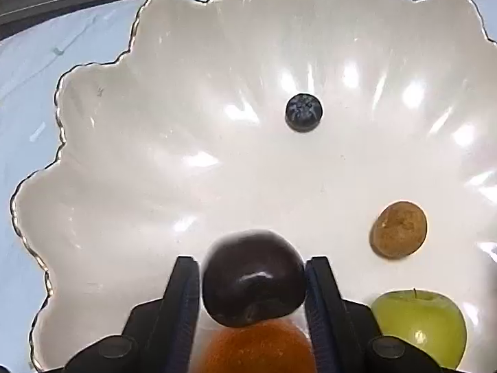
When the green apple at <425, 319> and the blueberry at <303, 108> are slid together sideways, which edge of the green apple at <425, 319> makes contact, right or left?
left
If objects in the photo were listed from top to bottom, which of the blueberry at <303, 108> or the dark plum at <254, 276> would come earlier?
the blueberry
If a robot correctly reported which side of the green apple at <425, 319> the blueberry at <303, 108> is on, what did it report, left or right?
left
